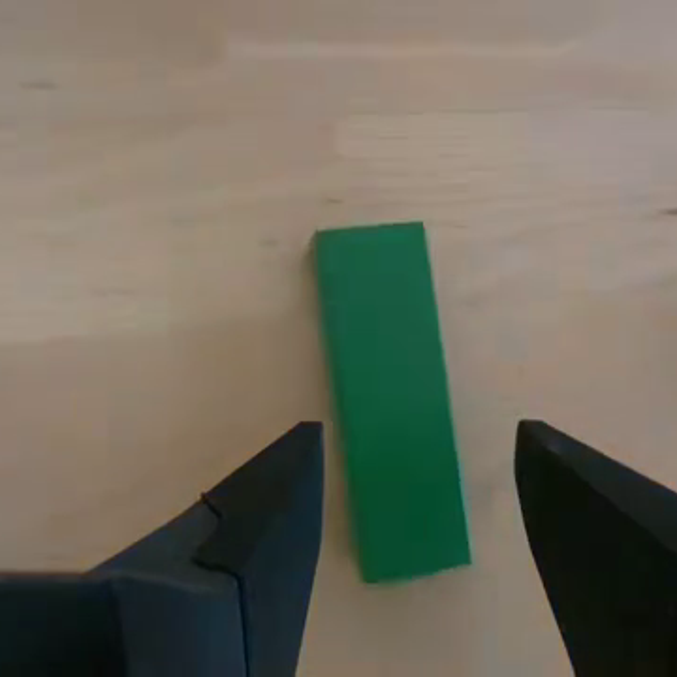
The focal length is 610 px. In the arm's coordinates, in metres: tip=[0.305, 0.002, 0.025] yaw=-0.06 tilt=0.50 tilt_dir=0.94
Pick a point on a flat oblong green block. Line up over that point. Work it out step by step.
Flat oblong green block: at (392, 399)
Spot straight below the gripper: (393, 445)
Gap right in the picture ≈ -0.001 m
Gap up in the picture ≈ 0.009 m
Picture right, in the arm's axes = (cos(yaw), sin(yaw)) = (cos(-0.06), sin(-0.06)) = (0.998, -0.060)
Picture up, in the arm's axes = (-sin(yaw), cos(yaw)) = (0.060, 0.998)
Move = gap right × picture right + gap up × picture up = -0.001 × (0.998, -0.060) + 0.009 × (0.060, 0.998) = (0.000, 0.009) m
Target = tip + move = (0.305, 0.002) + (0.000, 0.009) = (0.305, 0.011) m
Distance to move = √(0.000² + 0.009²) = 0.009 m
Lined up already (within 0.02 m)? 0.009 < 0.02, so yes
